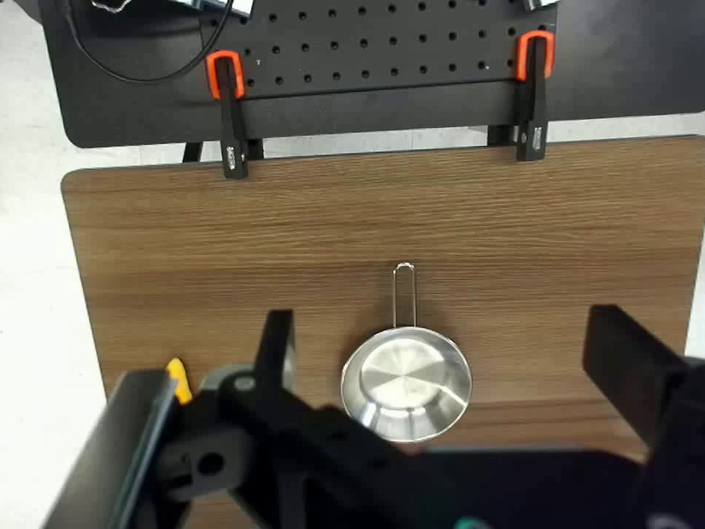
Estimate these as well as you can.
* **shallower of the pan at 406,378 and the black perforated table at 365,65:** the black perforated table
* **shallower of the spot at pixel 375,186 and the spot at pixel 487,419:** the spot at pixel 375,186
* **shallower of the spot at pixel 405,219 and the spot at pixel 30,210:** the spot at pixel 405,219
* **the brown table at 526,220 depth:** 53.0 cm
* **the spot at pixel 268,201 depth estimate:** 52.3 cm
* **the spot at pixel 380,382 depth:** 58.5 cm
